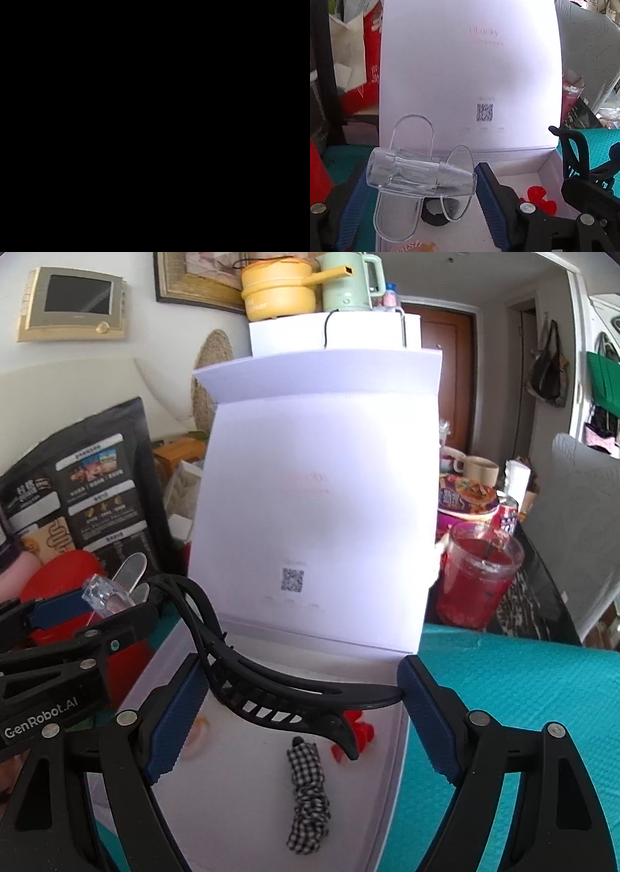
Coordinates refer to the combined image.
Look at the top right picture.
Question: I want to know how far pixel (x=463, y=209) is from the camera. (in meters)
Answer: 0.192

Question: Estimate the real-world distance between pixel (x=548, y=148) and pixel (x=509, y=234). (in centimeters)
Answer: 21.4

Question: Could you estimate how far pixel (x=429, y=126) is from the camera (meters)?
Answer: 0.214

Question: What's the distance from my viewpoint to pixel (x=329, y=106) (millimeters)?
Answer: 213

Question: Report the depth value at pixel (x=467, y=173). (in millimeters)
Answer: 111

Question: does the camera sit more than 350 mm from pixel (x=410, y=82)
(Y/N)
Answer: N

